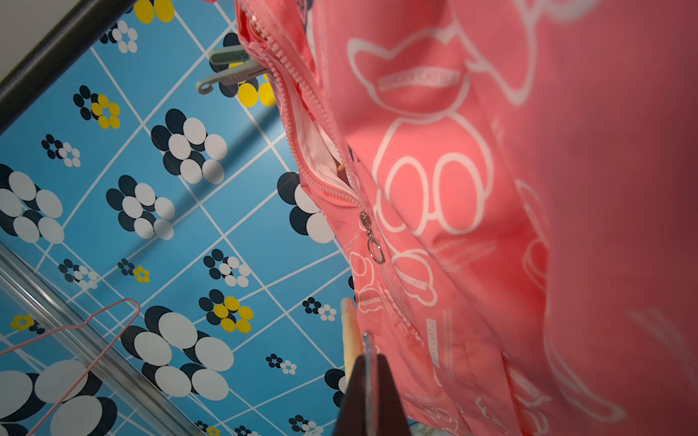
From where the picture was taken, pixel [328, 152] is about 245 mm away.
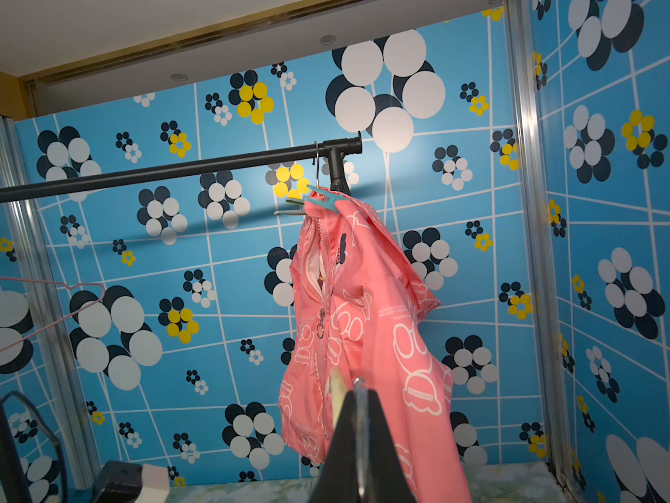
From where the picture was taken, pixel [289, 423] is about 488 mm away.
